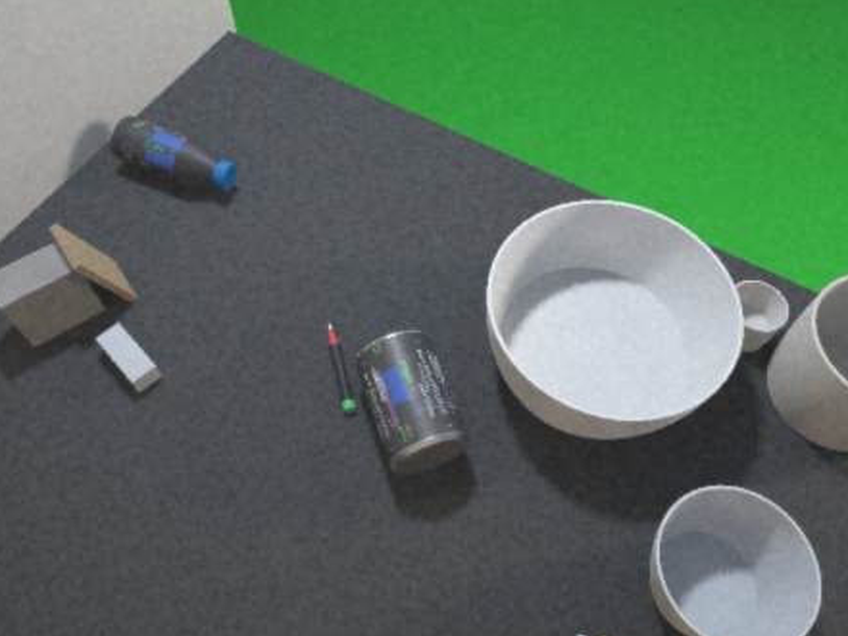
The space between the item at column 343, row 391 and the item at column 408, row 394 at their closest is 1.7 cm.
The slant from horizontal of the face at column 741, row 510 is 79°.
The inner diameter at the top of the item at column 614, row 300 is 22.0 cm.
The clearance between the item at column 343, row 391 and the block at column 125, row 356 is 16.2 cm.
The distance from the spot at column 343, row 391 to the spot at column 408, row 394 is 9.3 cm.
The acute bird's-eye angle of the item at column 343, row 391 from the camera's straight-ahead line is 18°.
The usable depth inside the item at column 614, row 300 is 8.8 cm.
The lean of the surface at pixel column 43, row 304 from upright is 0°.
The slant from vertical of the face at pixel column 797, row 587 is 11°.
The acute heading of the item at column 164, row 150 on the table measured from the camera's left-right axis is 24°.
